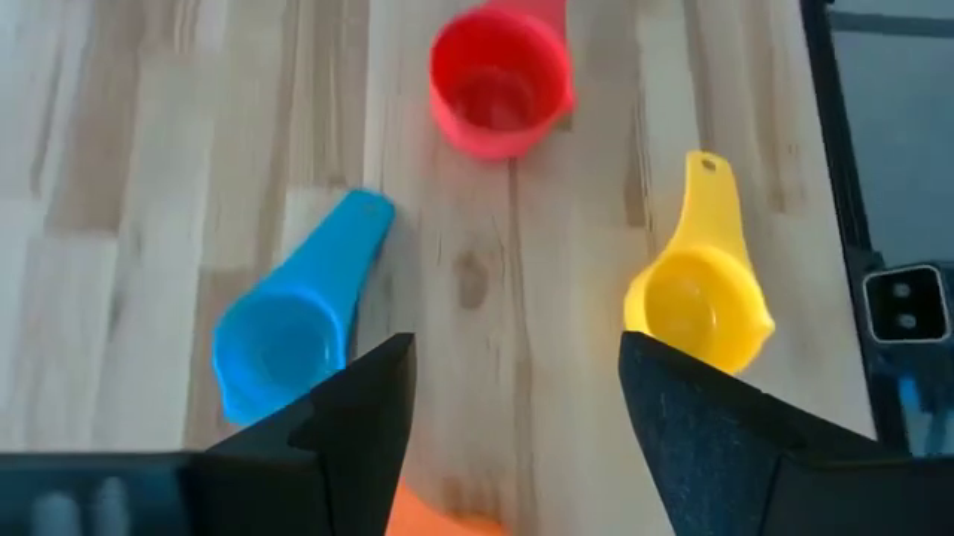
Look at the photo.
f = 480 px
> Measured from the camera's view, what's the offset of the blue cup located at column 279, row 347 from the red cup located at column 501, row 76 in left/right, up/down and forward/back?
left: 11.9 centimetres; down: 16.5 centimetres; back: 5.7 centimetres
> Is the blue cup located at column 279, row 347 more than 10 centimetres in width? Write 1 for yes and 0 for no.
0
